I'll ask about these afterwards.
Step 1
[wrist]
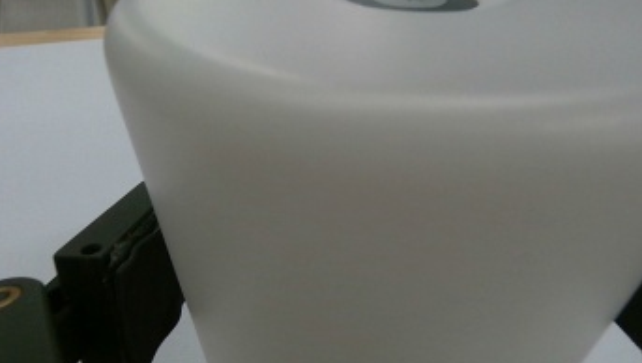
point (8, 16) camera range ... 214 centimeters
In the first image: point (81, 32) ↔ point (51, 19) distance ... 219 centimeters
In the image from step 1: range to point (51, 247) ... 18 centimeters
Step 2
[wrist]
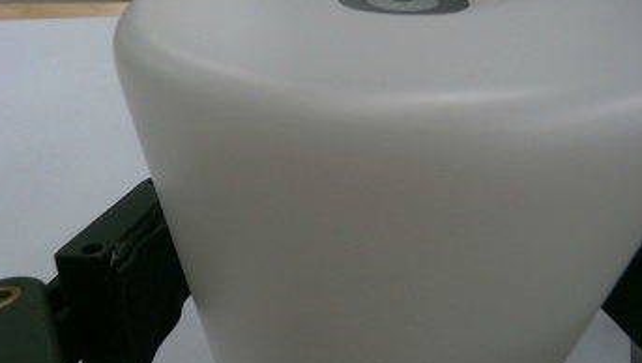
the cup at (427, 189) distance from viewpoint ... 5 centimeters
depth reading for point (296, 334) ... 6 centimeters
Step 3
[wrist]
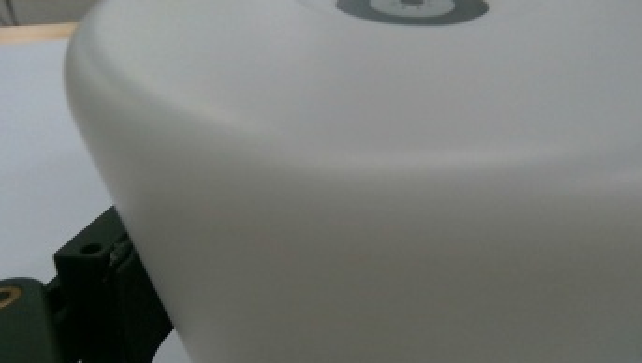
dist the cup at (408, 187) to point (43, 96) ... 32 centimeters
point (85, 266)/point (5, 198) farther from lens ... Point (5, 198)
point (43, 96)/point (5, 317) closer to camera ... Point (5, 317)
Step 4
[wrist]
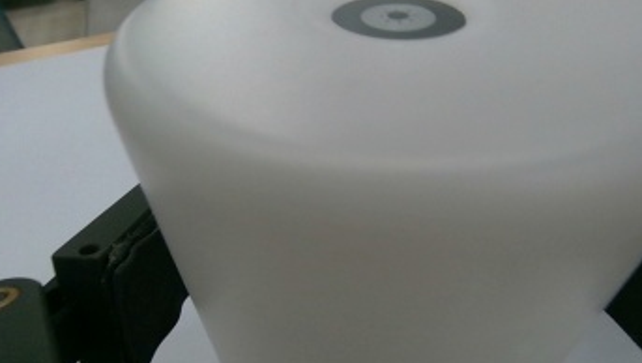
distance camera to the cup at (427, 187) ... 4 centimeters
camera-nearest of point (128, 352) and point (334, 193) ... Point (334, 193)
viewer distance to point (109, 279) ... 7 centimeters
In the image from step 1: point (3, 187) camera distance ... 20 centimeters
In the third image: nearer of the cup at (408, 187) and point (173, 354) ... The cup at (408, 187)
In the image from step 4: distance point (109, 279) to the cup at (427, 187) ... 6 centimeters
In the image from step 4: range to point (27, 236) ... 20 centimeters
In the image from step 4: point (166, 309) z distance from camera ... 8 centimeters
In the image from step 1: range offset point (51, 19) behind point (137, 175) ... 191 centimeters
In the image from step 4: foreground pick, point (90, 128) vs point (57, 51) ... Point (90, 128)
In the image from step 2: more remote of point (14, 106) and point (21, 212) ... Point (14, 106)
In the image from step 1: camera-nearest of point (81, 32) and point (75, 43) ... Point (75, 43)
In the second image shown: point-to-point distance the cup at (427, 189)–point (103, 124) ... 27 centimeters
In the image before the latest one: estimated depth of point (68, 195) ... 22 centimeters
